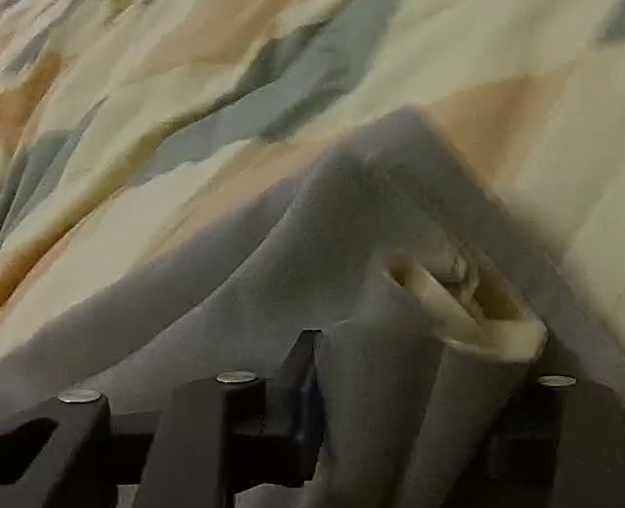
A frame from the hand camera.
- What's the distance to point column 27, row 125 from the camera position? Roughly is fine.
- about 57 cm
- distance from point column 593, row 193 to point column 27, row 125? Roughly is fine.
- about 51 cm
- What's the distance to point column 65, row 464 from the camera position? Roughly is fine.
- about 8 cm
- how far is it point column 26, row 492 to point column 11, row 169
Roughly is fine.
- about 51 cm
